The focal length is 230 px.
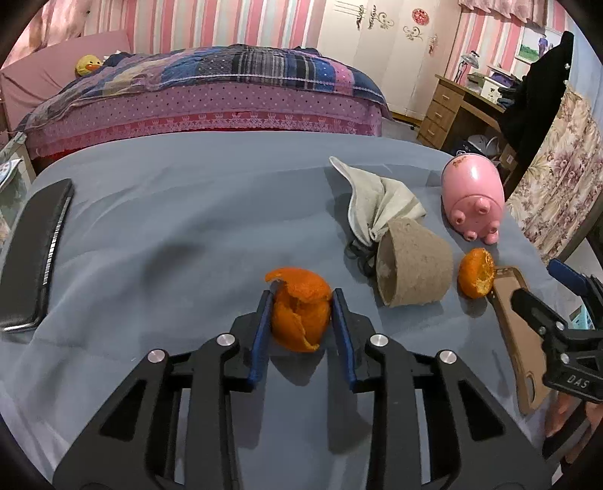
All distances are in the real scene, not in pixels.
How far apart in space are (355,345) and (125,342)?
0.118 m

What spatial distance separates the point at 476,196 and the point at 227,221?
216mm

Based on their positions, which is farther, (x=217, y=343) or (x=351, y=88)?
(x=351, y=88)

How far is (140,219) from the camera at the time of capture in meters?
0.140

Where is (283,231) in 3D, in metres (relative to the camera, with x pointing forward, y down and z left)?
(0.162, -0.006, 0.012)

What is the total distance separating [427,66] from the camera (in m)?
1.797

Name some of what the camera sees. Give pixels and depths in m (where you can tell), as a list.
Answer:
- tan phone case (516, 331)
- grey-blue tablecloth (169, 233): 0.133 m
- black phone (34, 252)
- curled orange peel (299, 313): 0.103 m
- crumpled beige cloth (377, 199): 0.161 m
- tipped brown paper cup (414, 266): 0.125 m

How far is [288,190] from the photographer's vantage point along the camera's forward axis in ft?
0.580

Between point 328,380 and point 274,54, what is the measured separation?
3.864 feet

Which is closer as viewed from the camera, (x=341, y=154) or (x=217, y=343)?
(x=217, y=343)

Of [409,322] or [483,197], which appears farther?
[483,197]

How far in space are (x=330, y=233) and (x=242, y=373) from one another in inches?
4.79

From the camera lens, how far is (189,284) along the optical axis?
0.404 ft

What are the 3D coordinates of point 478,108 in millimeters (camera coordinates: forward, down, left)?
(1246, -1062, -1432)

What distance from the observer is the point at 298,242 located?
158 millimetres

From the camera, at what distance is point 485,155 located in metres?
1.363

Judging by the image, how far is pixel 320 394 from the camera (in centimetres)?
9.8

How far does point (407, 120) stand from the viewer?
231.8 centimetres
